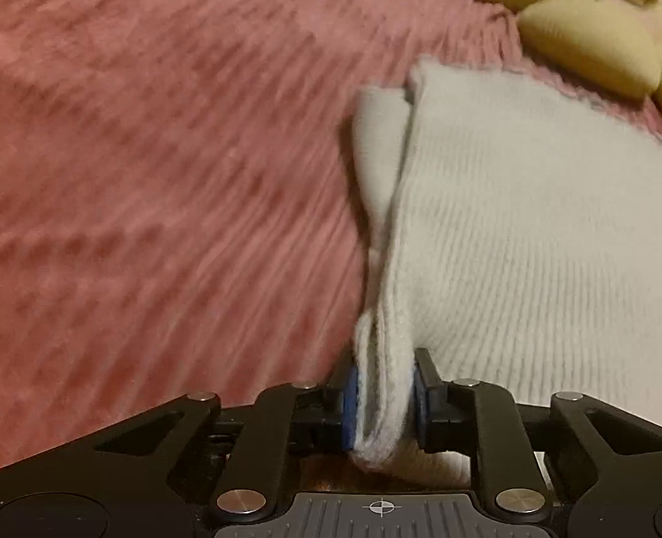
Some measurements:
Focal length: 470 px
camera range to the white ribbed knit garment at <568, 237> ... 20.1 centimeters
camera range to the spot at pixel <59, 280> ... 16.4 centimeters
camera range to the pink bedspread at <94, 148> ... 21.2 centimeters
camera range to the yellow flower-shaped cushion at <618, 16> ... 36.3 centimeters
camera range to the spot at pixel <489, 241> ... 19.0 centimeters
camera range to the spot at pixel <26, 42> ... 26.0 centimeters
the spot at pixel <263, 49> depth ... 29.2 centimeters
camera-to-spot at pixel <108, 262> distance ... 17.4 centimeters
